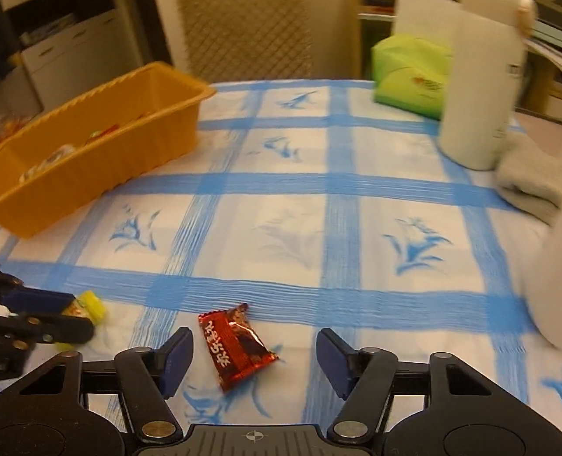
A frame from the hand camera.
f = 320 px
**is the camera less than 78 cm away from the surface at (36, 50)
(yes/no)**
No.

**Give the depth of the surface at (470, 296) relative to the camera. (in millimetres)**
Roughly 184 mm from the viewpoint.

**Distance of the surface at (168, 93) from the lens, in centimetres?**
Depth: 37.1 cm.

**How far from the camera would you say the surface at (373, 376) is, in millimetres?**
I'd estimate 77 mm.

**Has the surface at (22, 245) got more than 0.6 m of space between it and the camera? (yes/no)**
No.

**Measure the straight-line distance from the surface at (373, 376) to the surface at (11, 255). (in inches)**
My estimate is 13.6 in.

